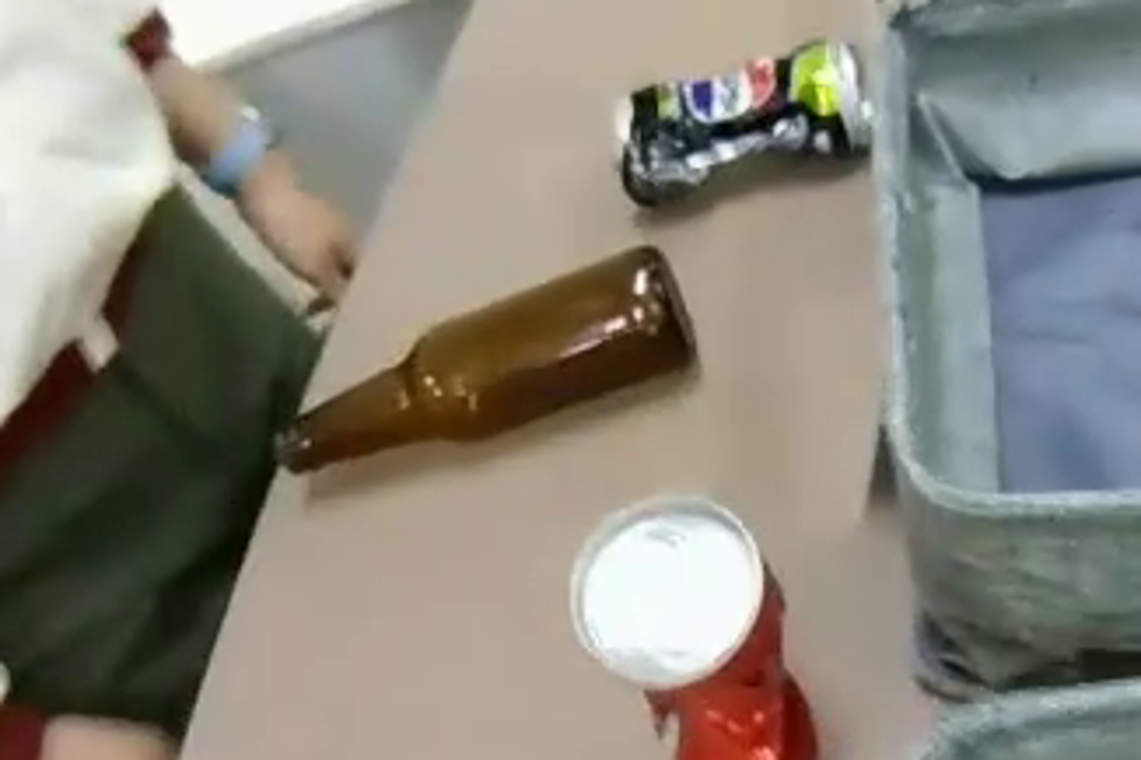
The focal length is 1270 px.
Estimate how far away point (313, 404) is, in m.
0.61
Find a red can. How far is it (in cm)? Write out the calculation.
Position in the image: (680, 604)
Endpoints: (640, 691), (782, 615)
Apparent size = √((782 - 640)² + (691 - 615)²) = 161 px
Physical size ≈ 4.2 cm
Depth = focal length · physical size / apparent size = 1270 · 4.2 / 161 = 33.1 cm
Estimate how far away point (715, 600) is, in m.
0.32
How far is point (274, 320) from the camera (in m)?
0.69
